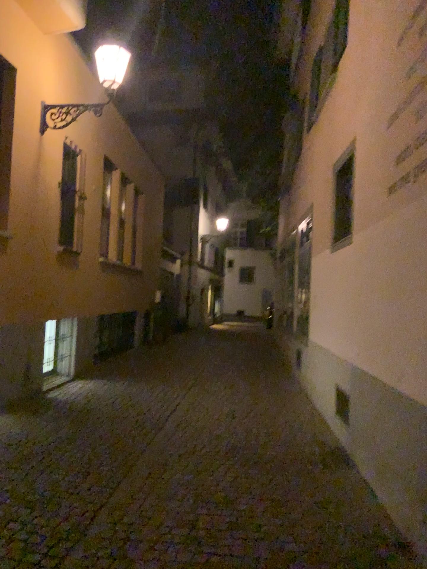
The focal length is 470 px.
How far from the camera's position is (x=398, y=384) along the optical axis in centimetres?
327

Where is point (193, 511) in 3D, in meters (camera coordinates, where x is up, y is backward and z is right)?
(-1.64, -3.33, -0.13)

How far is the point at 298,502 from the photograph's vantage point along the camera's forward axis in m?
3.49

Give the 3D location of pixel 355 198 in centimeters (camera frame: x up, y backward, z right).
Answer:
(81, -476, 144)

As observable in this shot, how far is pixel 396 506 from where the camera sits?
3.06 metres

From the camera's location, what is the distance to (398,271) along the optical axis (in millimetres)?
3418

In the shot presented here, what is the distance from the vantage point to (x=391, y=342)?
3.48 meters

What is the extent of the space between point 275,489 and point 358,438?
38.5 inches

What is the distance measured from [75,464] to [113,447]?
0.53m

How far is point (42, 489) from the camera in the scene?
358 centimetres

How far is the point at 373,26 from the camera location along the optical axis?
14.5 ft

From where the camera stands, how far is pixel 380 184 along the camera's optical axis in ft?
12.8

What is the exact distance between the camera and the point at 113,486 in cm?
370

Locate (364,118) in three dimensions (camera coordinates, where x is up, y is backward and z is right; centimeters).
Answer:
(155, -457, 147)
